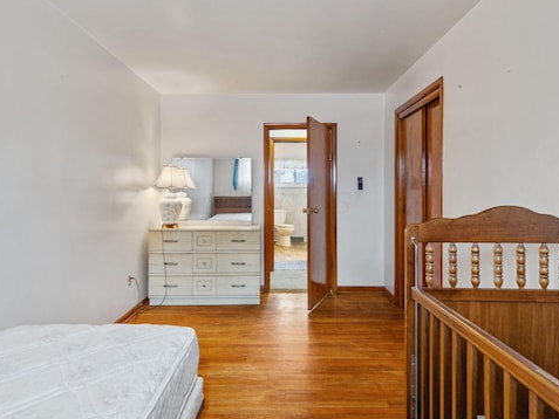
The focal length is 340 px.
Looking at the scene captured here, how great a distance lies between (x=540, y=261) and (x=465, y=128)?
3.91 ft

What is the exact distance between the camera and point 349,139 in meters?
3.83

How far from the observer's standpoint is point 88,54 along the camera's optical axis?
92.5 inches

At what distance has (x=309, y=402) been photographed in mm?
1850

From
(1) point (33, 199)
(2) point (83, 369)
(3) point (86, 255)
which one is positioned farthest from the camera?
(3) point (86, 255)

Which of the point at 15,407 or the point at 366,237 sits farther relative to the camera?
the point at 366,237

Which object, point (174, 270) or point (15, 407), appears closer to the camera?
point (15, 407)

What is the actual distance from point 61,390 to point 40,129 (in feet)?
4.83

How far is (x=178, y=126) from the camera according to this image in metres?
3.79

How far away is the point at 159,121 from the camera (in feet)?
12.3

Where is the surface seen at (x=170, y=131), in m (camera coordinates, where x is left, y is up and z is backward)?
(1.23, 0.88, -3.79)

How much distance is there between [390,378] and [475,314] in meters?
1.06

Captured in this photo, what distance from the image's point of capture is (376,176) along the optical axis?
3843mm

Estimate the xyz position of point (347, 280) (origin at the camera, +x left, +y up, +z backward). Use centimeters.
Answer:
(-77, -80, -389)

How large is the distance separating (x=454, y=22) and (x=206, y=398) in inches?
108

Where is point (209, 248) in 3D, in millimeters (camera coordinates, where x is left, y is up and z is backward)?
(705, -388, -3382)

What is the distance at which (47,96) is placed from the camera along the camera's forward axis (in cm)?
195

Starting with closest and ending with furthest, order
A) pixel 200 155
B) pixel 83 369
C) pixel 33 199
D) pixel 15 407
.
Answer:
1. pixel 15 407
2. pixel 83 369
3. pixel 33 199
4. pixel 200 155

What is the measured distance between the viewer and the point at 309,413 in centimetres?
176

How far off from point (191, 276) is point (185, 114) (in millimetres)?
1806

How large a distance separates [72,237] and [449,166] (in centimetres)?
258

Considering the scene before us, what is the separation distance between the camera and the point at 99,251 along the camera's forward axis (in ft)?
8.31

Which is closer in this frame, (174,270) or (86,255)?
(86,255)
